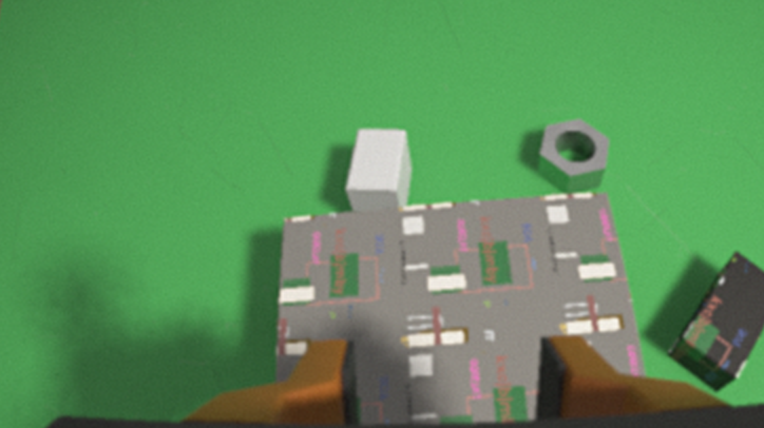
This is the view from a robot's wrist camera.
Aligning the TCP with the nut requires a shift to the right.
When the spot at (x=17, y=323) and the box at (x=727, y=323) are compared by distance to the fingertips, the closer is the box at (x=727, y=323).
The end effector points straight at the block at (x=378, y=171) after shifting twenty-two millimetres to the left and thirty-three millimetres up.
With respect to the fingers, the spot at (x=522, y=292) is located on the right.
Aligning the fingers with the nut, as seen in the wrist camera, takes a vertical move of forty-nine millimetres up.
